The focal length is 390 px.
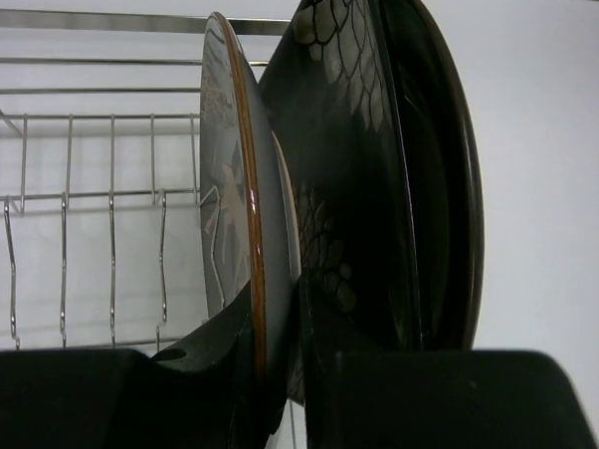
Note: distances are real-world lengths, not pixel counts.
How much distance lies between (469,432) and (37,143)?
0.365 meters

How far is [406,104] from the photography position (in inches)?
4.61

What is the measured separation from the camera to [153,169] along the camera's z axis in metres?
0.319

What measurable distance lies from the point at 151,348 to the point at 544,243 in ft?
1.189

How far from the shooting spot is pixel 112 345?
28.8cm

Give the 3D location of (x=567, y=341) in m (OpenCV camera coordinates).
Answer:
(0.245, 0.108, 0.354)

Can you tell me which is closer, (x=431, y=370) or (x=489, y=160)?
(x=431, y=370)

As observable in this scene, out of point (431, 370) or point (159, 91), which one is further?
point (159, 91)

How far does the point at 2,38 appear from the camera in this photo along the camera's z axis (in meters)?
0.323

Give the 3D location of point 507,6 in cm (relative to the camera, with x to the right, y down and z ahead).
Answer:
(22.8, -23.9, 42.8)

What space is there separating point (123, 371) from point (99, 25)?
1.276ft

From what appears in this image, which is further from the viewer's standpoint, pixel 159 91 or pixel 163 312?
pixel 159 91

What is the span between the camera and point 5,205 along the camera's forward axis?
0.960ft

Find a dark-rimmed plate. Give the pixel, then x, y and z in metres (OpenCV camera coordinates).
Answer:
[448, 186], at (0.040, -0.010, 0.104)

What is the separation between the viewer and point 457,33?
16.05 inches

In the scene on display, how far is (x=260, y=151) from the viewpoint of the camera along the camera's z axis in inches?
4.09

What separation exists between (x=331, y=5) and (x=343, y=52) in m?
0.026

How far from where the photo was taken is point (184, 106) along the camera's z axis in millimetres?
337
